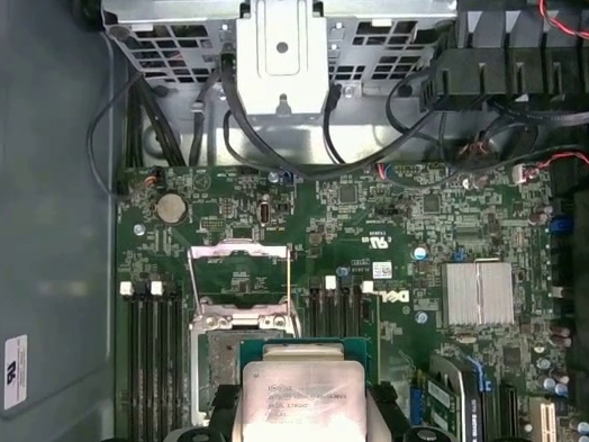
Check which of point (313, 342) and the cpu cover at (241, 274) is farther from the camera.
the cpu cover at (241, 274)
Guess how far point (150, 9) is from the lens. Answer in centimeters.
24.0 centimetres
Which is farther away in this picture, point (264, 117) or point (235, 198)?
point (235, 198)
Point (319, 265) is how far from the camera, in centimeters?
30.8 centimetres
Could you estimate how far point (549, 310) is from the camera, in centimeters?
30.8 centimetres
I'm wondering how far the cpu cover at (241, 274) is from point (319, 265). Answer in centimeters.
5.5 centimetres
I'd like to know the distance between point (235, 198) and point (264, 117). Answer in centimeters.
8.7 centimetres
